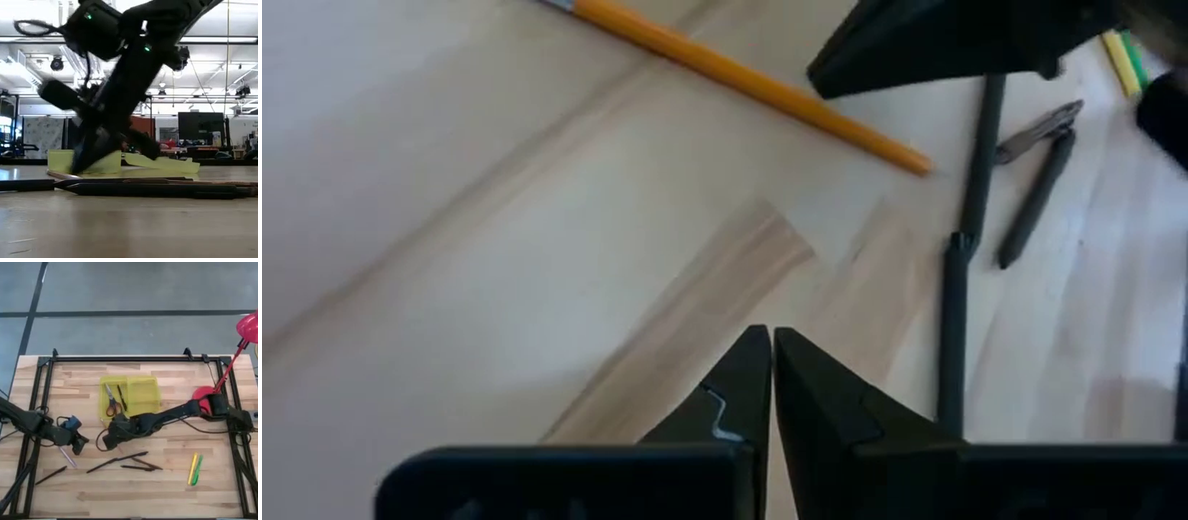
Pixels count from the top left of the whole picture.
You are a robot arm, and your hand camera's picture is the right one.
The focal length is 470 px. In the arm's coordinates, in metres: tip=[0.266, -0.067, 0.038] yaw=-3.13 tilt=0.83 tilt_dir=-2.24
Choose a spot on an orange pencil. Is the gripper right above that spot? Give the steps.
Orange pencil: pixel (740, 78)
Spot straight below the gripper: (692, 356)
Gap right in the image ≈ 0.014 m
Gap up in the image ≈ 0.098 m
Image right, in the arm's axes = (cos(yaw), sin(yaw)) = (cos(-3.13), sin(-3.13)) = (-1.000, -0.012)
Image up, in the arm's axes = (-sin(yaw), cos(yaw)) = (0.012, -1.000)
Move = gap right · image right + gap up · image up = 0.014 · (-1.000, -0.012) + 0.098 · (0.012, -1.000) = (-0.013, -0.098) m
Target = tip + move = (0.266, -0.067) + (-0.013, -0.098) = (0.253, -0.165) m
Length of the move = √((-0.013)² + (-0.098)²) = 0.099 m
Lined up (within 0.02 m)? 0.099 ≥ 0.02, so no
